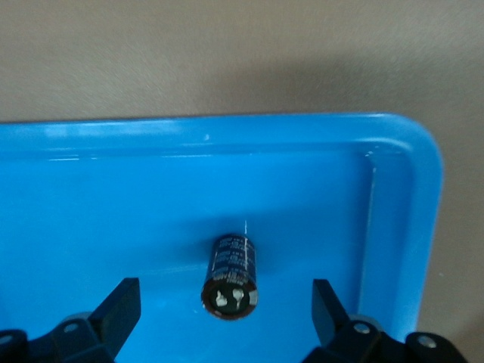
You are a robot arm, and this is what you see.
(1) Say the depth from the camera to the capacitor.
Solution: 158 mm
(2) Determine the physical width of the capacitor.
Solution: 27 mm
